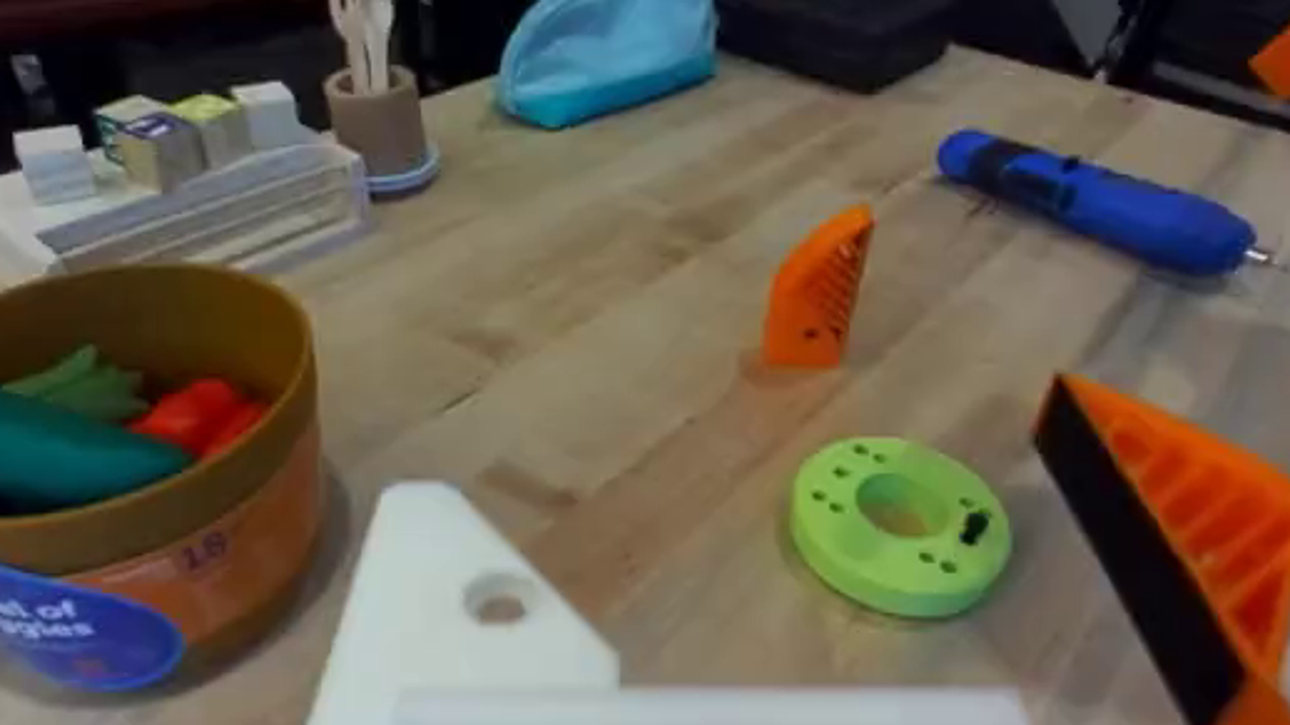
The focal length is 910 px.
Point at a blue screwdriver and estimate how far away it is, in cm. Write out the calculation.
Pixel: (1094, 198)
Opposite edges: (1090, 238), (1113, 170)
Span in the image = sqrt((1113 - 1090)^2 + (238 - 170)^2) = 72 px
True span ≈ 4.6 cm
Distance = focal length * true span / span in the image = 910 * 4.6 / 72 = 58.1 cm
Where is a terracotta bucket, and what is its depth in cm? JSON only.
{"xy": [98, 576], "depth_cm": 26.6}
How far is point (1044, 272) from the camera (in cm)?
57.2
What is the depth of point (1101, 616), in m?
0.36
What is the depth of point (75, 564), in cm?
26.0
